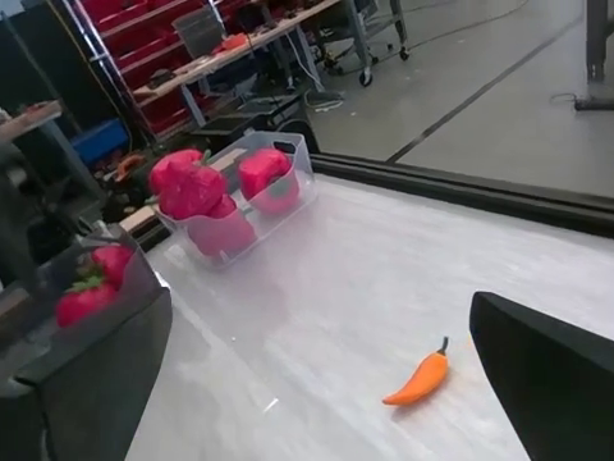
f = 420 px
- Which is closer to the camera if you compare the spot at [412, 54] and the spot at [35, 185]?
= spot at [35, 185]
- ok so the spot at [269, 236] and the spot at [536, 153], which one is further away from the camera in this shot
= spot at [536, 153]
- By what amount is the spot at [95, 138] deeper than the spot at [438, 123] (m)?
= 0.93
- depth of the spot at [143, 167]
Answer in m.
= 2.03
